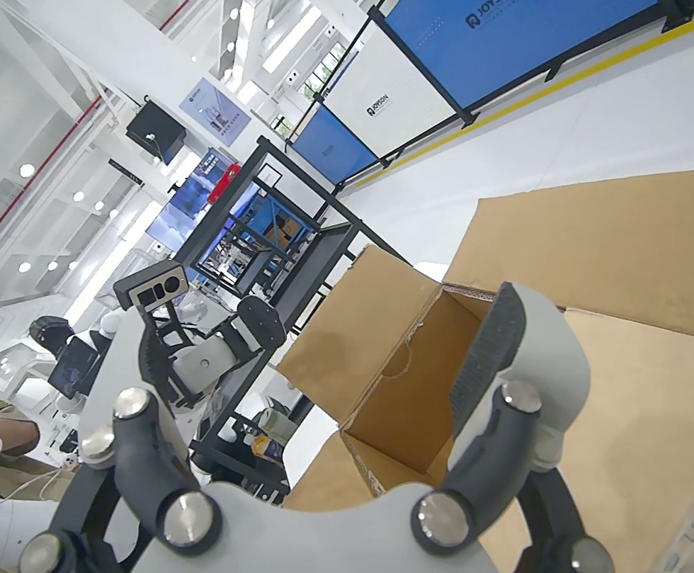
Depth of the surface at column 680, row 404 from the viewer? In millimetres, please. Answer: 187
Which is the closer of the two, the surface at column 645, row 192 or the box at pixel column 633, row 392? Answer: box at pixel column 633, row 392
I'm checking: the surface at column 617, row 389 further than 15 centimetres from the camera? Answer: Yes.
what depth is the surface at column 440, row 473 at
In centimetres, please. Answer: 46.9
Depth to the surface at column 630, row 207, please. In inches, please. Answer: 10.4
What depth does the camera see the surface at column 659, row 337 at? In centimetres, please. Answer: 21.1
